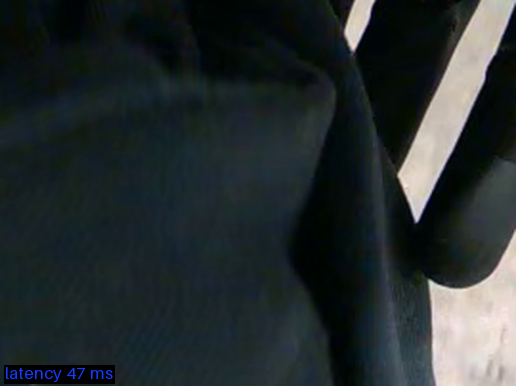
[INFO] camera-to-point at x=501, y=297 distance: 22.2 inches
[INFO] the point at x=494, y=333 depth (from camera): 22.1 inches
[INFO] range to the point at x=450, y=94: 23.6 inches
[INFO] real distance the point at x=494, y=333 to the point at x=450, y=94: 7.3 inches
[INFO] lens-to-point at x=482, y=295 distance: 22.4 inches
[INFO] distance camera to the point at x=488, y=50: 23.4 inches
